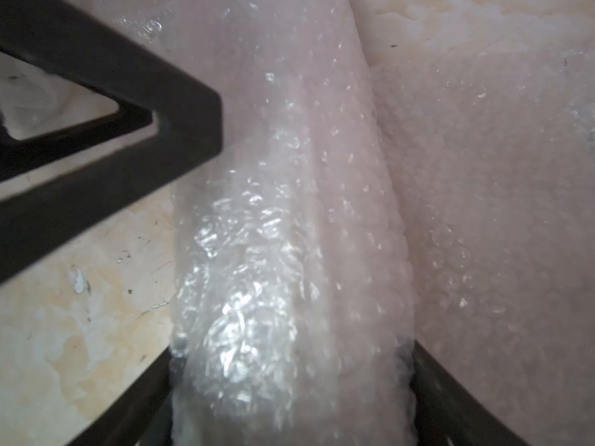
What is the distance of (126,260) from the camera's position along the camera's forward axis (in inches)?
6.84

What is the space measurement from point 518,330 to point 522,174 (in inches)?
3.13

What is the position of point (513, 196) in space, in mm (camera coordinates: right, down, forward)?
(121, -14, 144)

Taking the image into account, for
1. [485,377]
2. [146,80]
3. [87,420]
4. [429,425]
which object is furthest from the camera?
[87,420]

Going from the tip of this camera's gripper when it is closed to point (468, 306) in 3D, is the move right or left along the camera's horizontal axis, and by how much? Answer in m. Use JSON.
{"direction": "right", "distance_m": 0.093}

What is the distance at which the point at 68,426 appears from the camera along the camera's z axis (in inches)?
6.03

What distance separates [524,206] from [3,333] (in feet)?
1.150

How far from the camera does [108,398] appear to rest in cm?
15.3

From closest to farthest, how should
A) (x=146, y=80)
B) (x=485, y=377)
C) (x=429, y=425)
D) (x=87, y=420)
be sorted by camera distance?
(x=146, y=80) < (x=429, y=425) < (x=485, y=377) < (x=87, y=420)

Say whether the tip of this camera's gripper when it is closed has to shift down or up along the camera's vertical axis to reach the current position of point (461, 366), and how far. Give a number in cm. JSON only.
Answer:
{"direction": "down", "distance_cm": 1.9}

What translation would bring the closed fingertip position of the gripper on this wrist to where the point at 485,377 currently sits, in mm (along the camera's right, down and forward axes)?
(97, 23, 34)

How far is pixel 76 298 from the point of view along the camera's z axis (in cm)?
17.2

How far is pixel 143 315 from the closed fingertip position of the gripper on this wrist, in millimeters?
120

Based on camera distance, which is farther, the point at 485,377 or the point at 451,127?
the point at 451,127

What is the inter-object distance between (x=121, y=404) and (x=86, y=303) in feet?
0.467

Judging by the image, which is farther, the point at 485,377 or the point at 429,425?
the point at 485,377

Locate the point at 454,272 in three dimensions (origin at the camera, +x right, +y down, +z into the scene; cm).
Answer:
(8.6, 2.6, 14.1)

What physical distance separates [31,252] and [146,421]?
5.6cm

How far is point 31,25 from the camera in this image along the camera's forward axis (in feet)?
0.131

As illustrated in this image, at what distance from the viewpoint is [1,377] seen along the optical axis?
0.549ft

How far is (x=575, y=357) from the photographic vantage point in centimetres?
12.6

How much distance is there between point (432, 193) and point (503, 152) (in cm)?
4.6

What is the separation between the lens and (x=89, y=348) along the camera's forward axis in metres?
0.162

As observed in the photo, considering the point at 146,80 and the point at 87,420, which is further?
the point at 87,420

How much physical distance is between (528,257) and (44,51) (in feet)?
0.648

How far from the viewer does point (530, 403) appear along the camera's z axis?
0.125 metres

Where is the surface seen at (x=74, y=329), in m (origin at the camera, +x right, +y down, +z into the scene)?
(-0.154, 0.068, 0.167)
